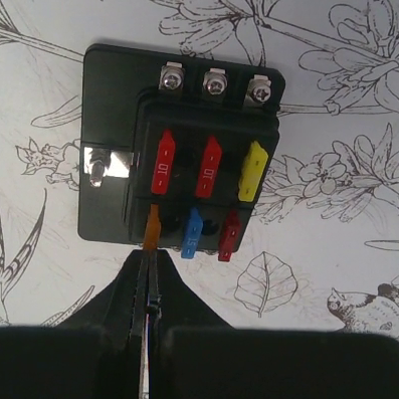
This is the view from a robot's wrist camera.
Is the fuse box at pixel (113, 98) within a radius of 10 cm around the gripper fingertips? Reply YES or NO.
YES
